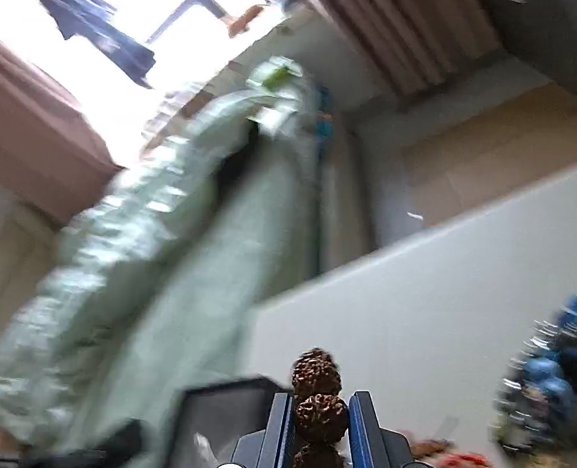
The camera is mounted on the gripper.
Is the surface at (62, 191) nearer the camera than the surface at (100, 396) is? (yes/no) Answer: no
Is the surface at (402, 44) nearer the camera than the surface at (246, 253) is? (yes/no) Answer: no
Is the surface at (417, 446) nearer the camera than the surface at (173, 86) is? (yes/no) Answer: yes
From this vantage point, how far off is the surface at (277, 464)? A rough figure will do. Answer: 3 inches
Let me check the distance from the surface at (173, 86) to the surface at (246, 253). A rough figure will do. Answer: 73 inches
